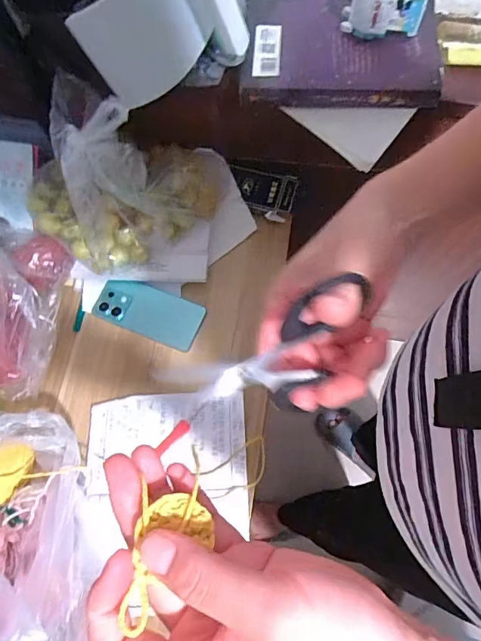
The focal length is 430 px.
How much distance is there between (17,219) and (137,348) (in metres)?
0.260

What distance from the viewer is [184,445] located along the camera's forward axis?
0.558 m

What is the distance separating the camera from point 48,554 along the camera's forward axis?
440mm

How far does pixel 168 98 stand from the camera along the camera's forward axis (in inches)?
20.41

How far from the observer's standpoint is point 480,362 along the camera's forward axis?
0.238 m

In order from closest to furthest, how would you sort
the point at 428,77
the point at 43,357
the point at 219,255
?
1. the point at 428,77
2. the point at 43,357
3. the point at 219,255

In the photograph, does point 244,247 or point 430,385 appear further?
point 244,247

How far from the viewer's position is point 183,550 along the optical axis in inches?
6.80

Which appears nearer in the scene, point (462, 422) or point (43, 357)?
point (462, 422)

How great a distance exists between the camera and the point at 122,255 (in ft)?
2.040

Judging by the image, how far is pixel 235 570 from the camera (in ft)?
0.541

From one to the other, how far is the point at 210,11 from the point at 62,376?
50.2cm

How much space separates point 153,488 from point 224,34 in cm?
48.9

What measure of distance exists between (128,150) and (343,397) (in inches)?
16.36

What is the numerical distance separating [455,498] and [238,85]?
1.604 feet

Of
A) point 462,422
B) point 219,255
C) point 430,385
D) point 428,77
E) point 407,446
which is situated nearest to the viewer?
point 462,422

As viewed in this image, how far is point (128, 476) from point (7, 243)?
0.531 metres

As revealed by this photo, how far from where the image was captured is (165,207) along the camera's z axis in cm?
59.6

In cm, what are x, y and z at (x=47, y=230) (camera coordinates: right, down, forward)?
(-26.7, -12.5, 59.1)

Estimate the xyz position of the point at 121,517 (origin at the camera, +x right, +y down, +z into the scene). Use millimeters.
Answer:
(-53, 88, 191)

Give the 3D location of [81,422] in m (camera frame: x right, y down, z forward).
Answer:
(-0.224, 0.143, 0.601)

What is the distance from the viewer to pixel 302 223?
68.6 cm

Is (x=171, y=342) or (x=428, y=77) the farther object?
(x=171, y=342)
